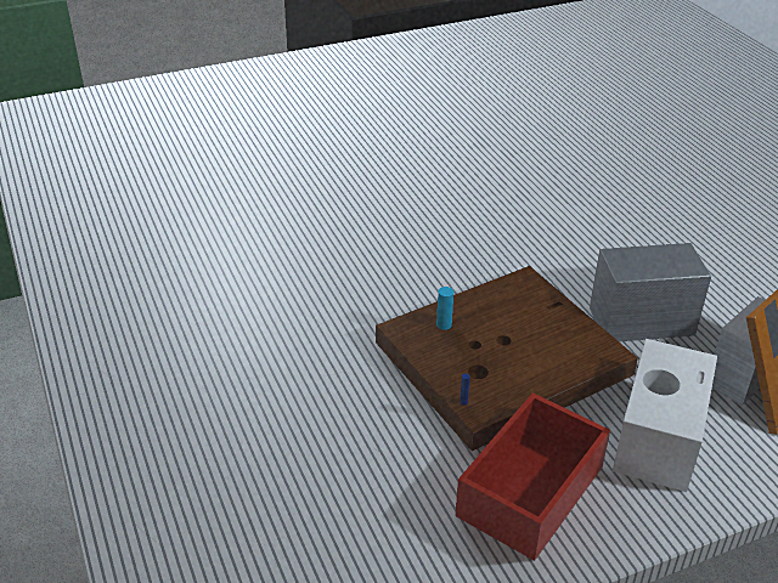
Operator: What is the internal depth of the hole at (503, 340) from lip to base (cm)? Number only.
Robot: 0.8
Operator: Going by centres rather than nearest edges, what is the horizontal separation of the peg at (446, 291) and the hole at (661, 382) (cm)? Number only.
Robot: 24.7
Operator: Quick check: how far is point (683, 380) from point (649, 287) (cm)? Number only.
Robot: 13.9
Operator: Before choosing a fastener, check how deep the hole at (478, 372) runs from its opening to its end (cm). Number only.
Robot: 1.1
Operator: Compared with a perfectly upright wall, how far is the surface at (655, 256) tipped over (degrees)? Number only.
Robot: 90
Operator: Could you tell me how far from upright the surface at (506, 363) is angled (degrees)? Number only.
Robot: 90
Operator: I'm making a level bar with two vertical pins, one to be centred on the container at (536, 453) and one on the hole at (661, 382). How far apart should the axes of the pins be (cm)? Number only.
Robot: 15.2
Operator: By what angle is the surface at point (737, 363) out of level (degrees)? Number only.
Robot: 90
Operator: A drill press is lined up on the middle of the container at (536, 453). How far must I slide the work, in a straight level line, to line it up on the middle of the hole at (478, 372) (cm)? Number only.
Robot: 14.4
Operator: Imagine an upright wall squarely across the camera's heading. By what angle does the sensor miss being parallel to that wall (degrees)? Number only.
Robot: 39
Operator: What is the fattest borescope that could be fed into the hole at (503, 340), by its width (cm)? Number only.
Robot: 1.7
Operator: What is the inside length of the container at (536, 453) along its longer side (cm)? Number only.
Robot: 12.6
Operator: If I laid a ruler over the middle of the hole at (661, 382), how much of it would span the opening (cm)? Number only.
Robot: 3.6
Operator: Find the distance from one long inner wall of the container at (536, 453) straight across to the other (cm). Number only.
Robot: 7.4
